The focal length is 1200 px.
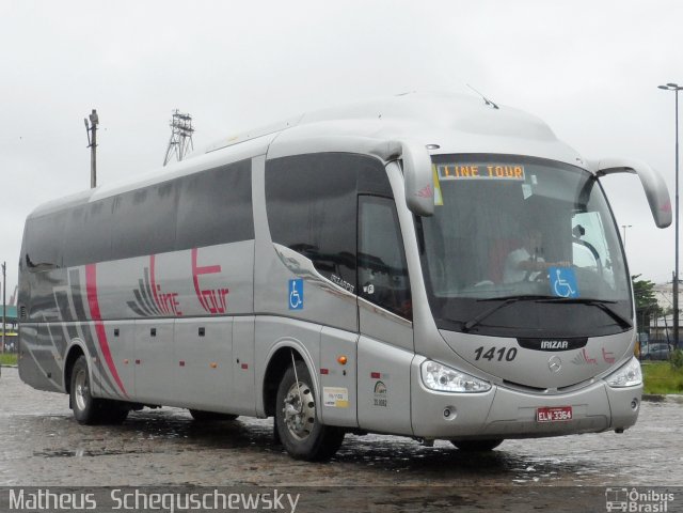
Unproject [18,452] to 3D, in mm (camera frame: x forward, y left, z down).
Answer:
(12617, 3403, 2064)

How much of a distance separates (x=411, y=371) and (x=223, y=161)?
4.52 meters

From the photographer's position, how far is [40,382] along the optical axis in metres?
18.7

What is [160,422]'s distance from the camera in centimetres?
1770

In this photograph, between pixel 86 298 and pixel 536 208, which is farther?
pixel 86 298

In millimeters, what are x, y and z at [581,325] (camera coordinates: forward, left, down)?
(10469, -2095, 602)

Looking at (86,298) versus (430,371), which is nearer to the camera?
(430,371)

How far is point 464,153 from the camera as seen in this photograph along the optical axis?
1073cm

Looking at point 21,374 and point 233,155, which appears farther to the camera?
point 21,374

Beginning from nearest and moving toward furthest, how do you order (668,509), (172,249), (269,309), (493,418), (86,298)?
(668,509)
(493,418)
(269,309)
(172,249)
(86,298)

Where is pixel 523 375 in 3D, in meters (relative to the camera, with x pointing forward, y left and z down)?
(10.09, -1.53, 1.00)

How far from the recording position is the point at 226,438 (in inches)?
577

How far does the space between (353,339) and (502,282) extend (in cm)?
148

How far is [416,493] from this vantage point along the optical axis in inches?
369

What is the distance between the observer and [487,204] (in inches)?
412

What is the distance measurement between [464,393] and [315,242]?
239 centimetres

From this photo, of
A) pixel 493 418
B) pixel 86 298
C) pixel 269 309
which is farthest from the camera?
pixel 86 298

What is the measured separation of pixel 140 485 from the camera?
388 inches

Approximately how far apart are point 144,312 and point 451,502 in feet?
23.6

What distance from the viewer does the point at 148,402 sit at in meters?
15.1

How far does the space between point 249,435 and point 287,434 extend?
11.3 feet

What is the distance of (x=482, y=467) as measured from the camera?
36.9 ft

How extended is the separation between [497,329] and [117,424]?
871 centimetres
